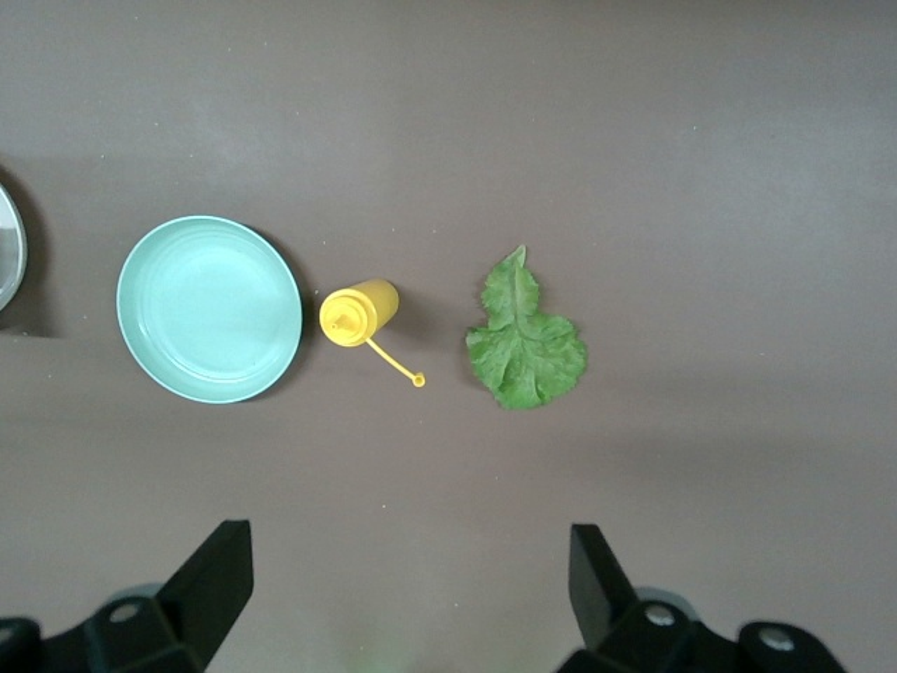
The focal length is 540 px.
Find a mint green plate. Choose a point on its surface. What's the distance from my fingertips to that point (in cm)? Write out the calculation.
Where the fingertips would meet: pixel (416, 536), depth ≈ 16.4 cm
Mint green plate: pixel (210, 309), depth ≈ 58.4 cm
Ahead = object depth - fingertip depth = 58.4 - 16.4 = 42.0 cm
Right of the fingertips ≈ -25.0 cm
Down from the fingertips ≈ -9.2 cm
Straight-line distance = sqrt(ahead^2 + right^2 + down^2) = sqrt(42.0^2 + (-25.0)^2 + (-9.2)^2) = 49.7 cm
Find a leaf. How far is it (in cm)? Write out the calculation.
Position in the image: (527, 354)
Opposite edges: (485, 287), (555, 397)
Size in pixels = sqrt((555 - 485)^2 + (397 - 287)^2) = 130 px
Actual size ≈ 14.0 cm
Distance = focal length * actual size / size in pixels = 540 * 14.0 / 130 = 58.2 cm
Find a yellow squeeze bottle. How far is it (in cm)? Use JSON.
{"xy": [359, 309], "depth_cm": 43.1}
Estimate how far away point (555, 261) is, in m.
0.56
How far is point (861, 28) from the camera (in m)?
0.51
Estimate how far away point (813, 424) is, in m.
0.58
